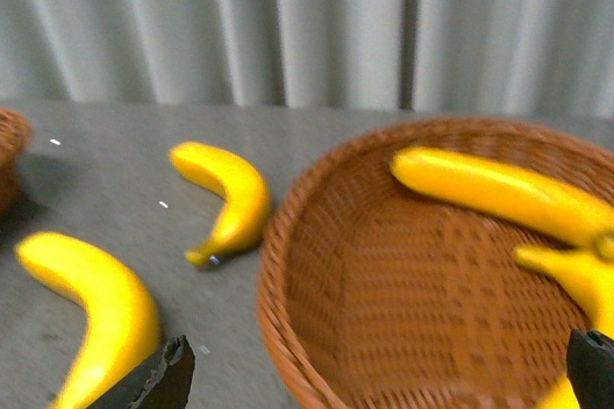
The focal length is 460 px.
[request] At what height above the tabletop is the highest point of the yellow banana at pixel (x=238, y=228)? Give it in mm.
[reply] 37
